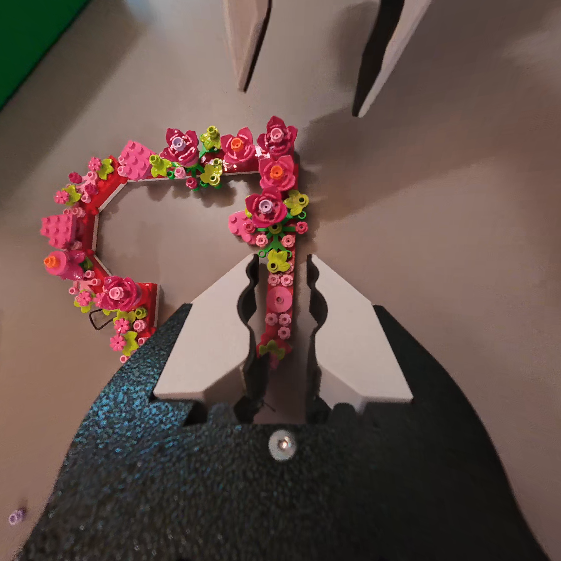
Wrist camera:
the bench seen at (x=425, y=212) camera range: 0.148 m
nearer item, the spot at pixel (x=8, y=538) vs the spot at pixel (x=313, y=296): the spot at pixel (x=313, y=296)
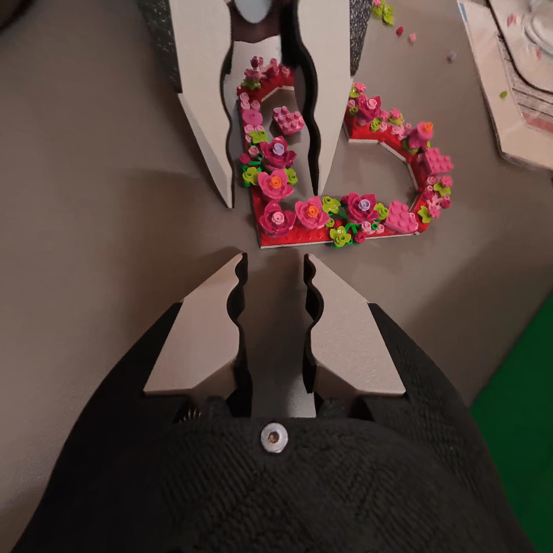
the loose pink heart brick seen at (x=289, y=119) camera range: 0.193 m
nearer item, the spot at pixel (x=429, y=114) vs the spot at pixel (x=545, y=97): the spot at pixel (x=429, y=114)
